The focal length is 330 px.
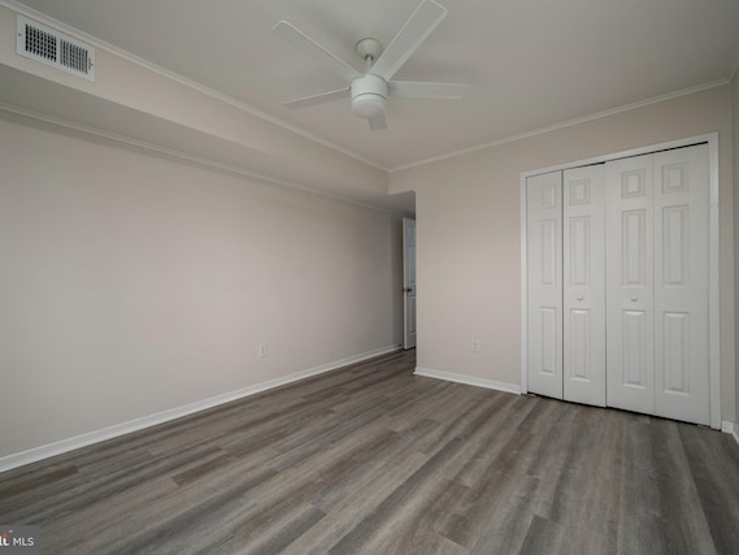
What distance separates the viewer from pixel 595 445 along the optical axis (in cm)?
230

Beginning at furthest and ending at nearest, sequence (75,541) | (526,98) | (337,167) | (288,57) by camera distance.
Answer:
(337,167), (526,98), (288,57), (75,541)

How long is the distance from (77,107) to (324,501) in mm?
2772

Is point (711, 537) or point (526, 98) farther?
point (526, 98)

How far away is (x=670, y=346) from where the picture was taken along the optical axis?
8.72ft

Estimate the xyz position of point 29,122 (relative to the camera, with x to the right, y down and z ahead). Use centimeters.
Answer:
(-221, -100, 213)

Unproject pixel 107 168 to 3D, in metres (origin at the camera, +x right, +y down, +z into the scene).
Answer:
(-1.96, -0.81, 2.45)

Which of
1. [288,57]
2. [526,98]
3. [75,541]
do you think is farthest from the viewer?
[526,98]

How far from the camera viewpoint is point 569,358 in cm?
309

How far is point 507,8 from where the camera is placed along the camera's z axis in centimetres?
174

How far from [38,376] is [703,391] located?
15.4 feet

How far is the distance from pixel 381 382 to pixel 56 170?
3.30 meters

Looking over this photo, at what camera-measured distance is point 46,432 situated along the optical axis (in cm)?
217

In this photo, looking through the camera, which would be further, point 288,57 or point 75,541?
point 288,57

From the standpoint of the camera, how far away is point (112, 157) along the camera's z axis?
97.4 inches

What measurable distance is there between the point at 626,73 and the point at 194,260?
143 inches

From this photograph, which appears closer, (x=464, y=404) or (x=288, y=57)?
(x=288, y=57)

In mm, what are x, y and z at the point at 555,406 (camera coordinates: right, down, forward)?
(1658, 1151, 2997)

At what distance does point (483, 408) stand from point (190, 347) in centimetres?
265

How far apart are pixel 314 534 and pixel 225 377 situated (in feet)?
6.67

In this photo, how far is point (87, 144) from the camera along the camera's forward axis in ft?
7.73

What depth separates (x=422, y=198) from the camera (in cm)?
403

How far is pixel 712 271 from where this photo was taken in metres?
2.48
